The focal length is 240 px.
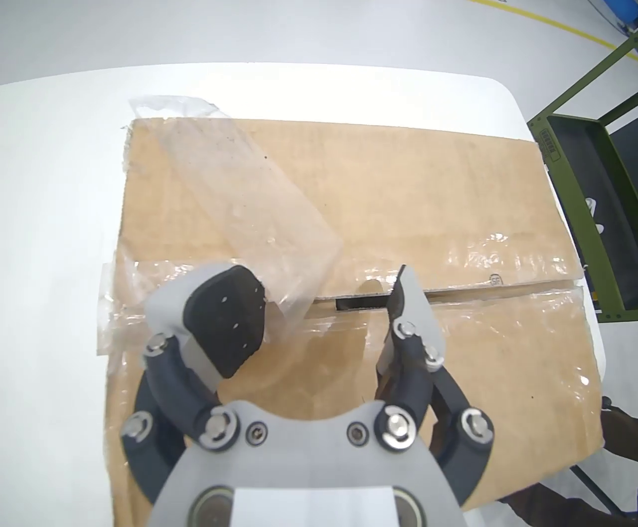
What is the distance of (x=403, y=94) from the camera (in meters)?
0.391

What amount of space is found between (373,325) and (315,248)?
0.055 m

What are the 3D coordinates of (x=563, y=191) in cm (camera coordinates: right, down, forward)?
(77.9, -22.8, 67.3)

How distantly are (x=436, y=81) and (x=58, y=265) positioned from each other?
25.08 inches

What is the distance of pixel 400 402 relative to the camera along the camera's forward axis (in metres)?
0.067

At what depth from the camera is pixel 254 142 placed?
0.150 meters

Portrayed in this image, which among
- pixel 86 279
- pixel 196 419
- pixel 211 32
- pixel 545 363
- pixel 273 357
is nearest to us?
pixel 196 419

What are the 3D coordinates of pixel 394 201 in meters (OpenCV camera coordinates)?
(0.053, -0.041, 0.152)

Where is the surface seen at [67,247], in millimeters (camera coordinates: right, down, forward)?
(-290, -22, 265)

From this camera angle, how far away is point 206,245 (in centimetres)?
13.2

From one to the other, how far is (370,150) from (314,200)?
2.11 inches

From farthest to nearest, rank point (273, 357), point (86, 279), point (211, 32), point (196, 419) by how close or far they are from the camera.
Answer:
point (211, 32) → point (86, 279) → point (273, 357) → point (196, 419)

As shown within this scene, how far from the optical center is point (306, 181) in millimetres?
149

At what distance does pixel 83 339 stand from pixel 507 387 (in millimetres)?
390

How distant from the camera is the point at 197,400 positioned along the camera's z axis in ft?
0.221

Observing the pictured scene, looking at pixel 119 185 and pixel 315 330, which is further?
pixel 119 185

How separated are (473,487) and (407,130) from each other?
19.1 centimetres

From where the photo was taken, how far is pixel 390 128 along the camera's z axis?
0.164m

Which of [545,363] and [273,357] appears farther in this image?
[545,363]

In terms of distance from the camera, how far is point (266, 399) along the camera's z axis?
0.121 m

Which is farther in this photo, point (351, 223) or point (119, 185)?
point (119, 185)

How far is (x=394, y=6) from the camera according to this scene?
0.827 m

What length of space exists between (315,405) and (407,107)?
0.457 metres
